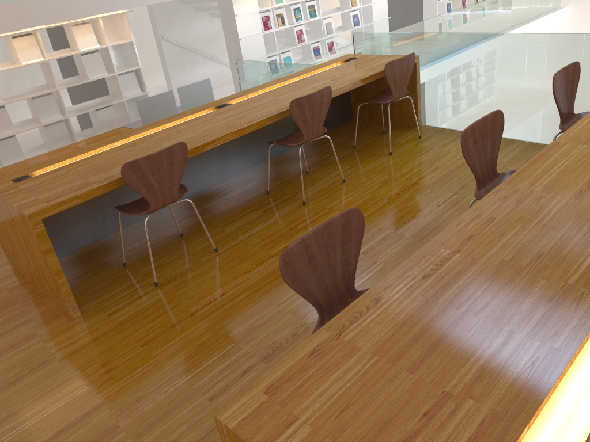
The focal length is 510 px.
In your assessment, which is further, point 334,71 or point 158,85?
point 158,85

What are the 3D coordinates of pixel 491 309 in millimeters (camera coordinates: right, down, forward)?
(493, 223, 1280)

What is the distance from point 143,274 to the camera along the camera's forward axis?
288cm

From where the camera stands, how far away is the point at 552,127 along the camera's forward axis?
3.60 metres

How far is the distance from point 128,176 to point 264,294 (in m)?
0.88

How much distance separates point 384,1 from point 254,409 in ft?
32.0

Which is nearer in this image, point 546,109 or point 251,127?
point 251,127

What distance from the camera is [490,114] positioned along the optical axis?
2.34 m

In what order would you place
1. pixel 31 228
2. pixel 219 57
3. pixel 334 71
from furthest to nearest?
pixel 219 57, pixel 334 71, pixel 31 228

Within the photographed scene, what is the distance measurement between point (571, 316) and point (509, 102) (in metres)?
2.93

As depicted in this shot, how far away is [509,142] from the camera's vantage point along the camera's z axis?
12.6 feet

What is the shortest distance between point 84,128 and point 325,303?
302 inches

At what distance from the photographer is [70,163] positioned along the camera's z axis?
9.76ft

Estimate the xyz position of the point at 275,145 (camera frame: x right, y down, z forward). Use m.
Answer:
(-0.17, -0.63, 4.26)

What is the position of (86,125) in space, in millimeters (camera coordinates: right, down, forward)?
(-3335, -1523, 8159)

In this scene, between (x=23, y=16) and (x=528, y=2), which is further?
(x=528, y=2)

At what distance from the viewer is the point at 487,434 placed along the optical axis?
38.1 inches

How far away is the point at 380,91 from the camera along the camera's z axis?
453 cm

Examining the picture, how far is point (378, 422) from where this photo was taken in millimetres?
1028

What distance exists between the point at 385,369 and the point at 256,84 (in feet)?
17.6

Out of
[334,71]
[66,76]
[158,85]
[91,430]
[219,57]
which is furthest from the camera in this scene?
[158,85]

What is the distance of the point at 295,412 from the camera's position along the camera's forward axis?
1.08 m

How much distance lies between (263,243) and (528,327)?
1.94 meters
